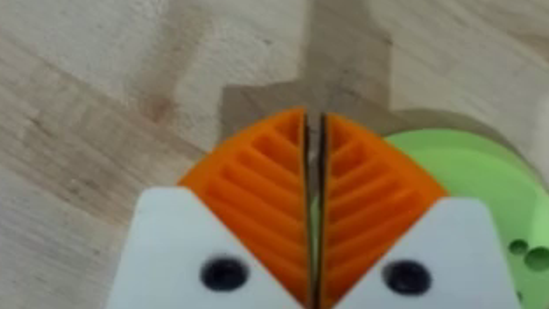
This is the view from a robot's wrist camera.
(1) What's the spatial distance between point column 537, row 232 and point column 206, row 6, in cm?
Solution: 13.5 centimetres
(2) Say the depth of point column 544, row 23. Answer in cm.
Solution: 20.5 centimetres
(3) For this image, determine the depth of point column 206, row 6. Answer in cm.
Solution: 21.1 centimetres
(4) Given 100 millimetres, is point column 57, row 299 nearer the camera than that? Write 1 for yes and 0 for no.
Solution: 0
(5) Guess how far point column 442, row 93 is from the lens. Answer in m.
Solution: 0.217 metres
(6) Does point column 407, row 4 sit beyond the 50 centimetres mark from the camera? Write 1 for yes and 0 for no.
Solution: 0
